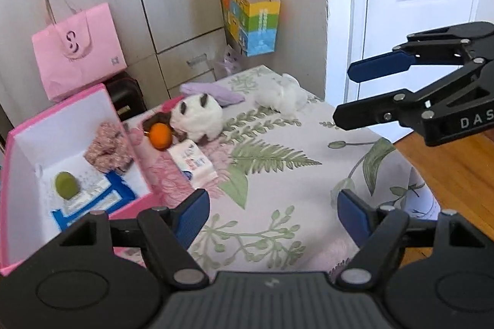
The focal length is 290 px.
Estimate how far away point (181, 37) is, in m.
1.16
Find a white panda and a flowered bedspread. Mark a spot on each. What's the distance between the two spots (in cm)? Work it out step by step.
White panda: at (196, 117), depth ≈ 41.9 cm
Flowered bedspread: at (278, 159), depth ≈ 42.0 cm
Offset in the image plane ≈ 13.8 cm
Depth offset = 42.0 - 41.9 = 0.1 cm
Total distance = √(offset in the image plane² + depth offset²) = √(13.8² + 0.1²) = 13.8 cm
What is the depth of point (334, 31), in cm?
75.5
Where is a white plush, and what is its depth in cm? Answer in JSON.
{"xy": [281, 93], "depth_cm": 48.8}
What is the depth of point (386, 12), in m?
0.80
